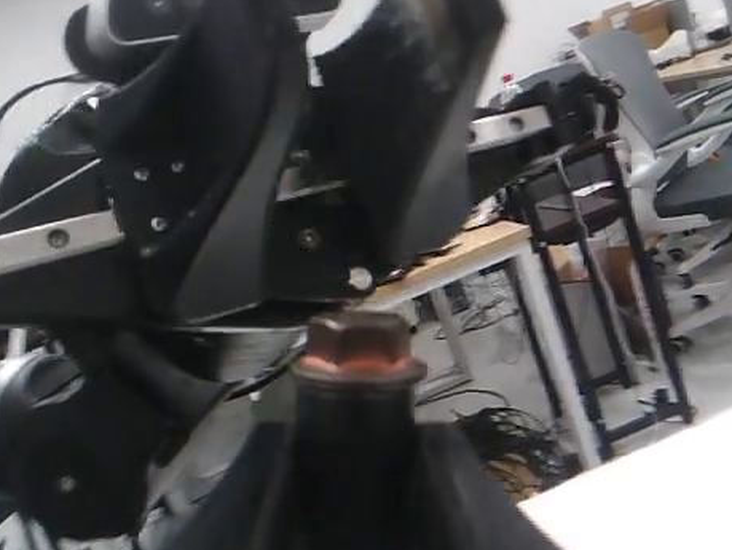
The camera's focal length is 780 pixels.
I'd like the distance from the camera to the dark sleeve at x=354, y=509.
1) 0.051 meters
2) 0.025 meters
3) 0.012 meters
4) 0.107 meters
4) 0.107 meters

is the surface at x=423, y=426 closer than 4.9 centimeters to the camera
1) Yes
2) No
2) No

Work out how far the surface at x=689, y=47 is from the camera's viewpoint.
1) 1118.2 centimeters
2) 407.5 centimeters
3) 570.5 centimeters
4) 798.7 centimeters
2) 407.5 centimeters

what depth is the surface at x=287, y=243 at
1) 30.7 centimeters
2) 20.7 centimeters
2) 20.7 centimeters

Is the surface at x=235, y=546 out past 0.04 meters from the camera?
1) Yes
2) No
1) Yes

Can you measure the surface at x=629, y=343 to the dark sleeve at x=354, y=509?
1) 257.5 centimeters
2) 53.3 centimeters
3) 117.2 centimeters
1) 257.5 centimeters

